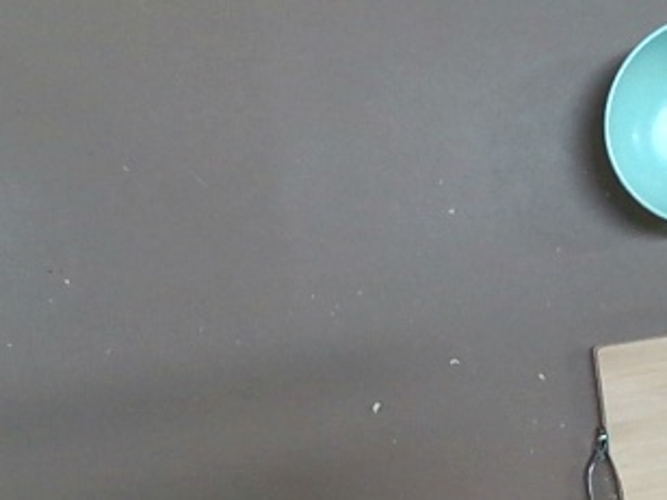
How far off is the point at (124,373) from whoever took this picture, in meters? 0.631 meters
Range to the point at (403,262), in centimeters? 60.6 centimeters
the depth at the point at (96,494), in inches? 25.0 inches
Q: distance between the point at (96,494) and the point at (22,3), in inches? 14.3 inches
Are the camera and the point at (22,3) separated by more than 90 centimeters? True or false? false
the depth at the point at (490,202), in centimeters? 59.9 centimeters
